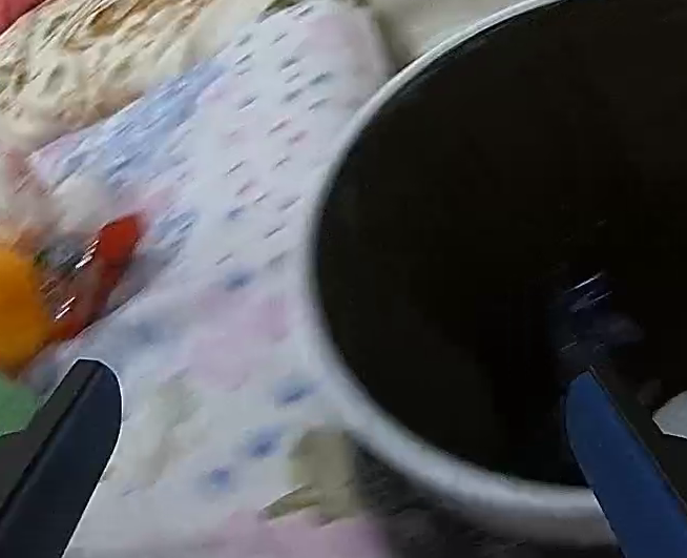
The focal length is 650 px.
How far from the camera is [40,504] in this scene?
82 mm

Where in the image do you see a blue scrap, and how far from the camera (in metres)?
(583, 303), 0.283 metres

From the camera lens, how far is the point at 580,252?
0.285 m

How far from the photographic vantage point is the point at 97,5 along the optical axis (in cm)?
66.8

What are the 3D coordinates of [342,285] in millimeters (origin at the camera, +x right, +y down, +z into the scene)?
(0, 2, 209)

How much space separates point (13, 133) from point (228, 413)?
0.609 m

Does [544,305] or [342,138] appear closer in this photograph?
[342,138]

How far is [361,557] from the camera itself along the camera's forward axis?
6.81 inches

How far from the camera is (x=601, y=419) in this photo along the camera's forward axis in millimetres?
101

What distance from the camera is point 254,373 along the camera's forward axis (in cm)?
23.5

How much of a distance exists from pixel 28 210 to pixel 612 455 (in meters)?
0.305

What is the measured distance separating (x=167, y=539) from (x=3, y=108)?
26.83 inches

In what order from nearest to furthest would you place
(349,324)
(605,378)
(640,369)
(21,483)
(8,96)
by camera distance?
(21,483), (605,378), (349,324), (640,369), (8,96)

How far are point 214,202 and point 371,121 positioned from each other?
120mm

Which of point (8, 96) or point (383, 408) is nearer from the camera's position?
point (383, 408)

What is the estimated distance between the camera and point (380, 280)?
226 millimetres

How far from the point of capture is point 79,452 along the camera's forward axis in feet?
0.318

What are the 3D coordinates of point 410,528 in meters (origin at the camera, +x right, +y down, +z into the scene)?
(0.017, 0.066, 0.162)
